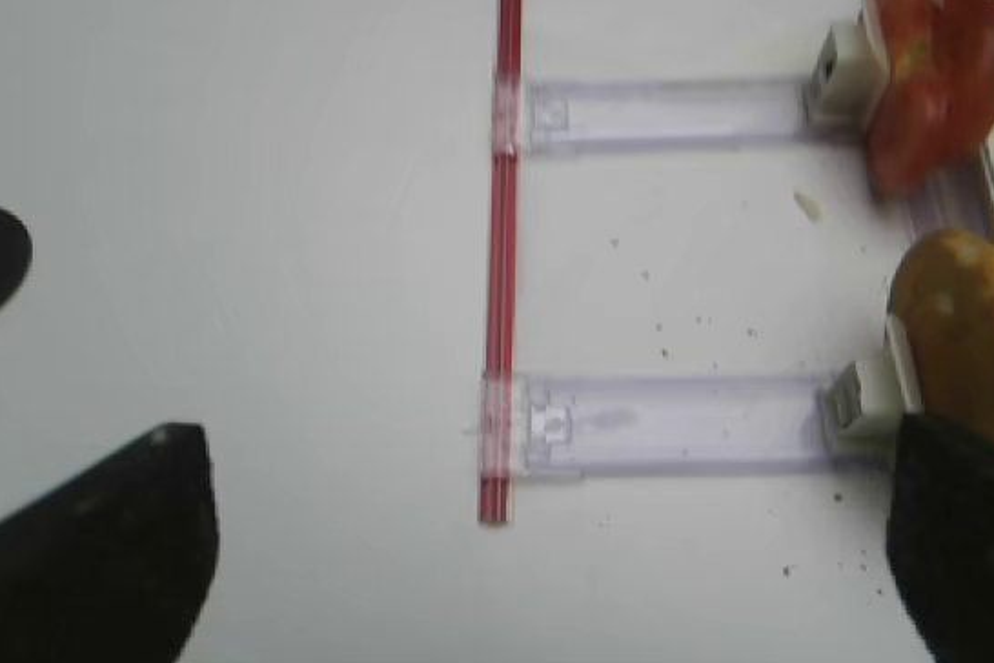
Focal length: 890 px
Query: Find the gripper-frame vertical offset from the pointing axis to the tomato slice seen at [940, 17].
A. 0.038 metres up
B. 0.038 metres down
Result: A.
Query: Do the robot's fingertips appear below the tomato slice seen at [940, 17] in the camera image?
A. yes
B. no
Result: A.
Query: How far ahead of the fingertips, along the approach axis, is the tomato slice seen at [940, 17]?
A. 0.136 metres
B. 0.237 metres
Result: B.
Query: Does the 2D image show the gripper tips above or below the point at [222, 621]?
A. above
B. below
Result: A.
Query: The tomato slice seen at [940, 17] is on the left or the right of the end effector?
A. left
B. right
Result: B.
